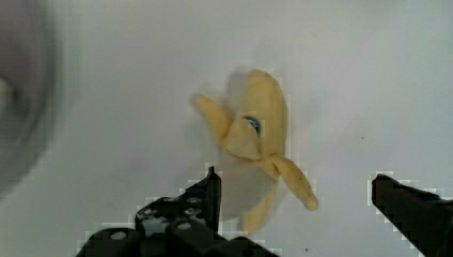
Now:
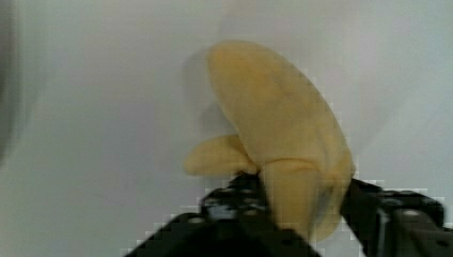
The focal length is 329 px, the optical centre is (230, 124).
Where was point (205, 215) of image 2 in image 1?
on the gripper
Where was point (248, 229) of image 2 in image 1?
on the gripper
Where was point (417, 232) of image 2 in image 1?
on the gripper
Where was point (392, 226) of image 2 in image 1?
on the gripper
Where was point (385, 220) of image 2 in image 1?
on the gripper
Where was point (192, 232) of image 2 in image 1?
on the gripper
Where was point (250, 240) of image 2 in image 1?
on the gripper
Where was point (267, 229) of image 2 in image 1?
on the gripper
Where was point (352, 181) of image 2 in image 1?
on the gripper
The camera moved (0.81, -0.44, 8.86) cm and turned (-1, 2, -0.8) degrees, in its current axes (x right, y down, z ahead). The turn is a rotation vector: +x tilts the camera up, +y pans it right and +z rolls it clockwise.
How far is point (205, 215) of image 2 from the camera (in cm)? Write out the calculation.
Match in image 1: it moves with the camera, so can't triangulate
Estimated depth ≈ 11.1 cm
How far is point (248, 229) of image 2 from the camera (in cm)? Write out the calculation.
Match in image 1: it moves with the camera, so can't triangulate
Estimated depth ≈ 9.8 cm
